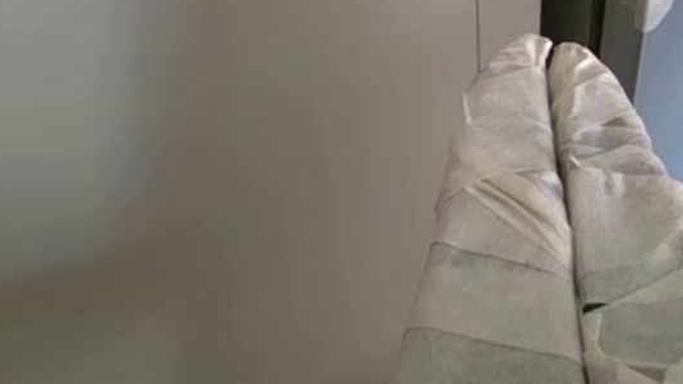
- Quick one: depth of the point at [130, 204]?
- 0.600 m.
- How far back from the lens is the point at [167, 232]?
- 0.635 m.
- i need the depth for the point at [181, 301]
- 0.694 m.
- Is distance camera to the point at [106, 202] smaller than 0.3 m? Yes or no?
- No.
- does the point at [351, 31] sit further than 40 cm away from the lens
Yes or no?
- Yes.
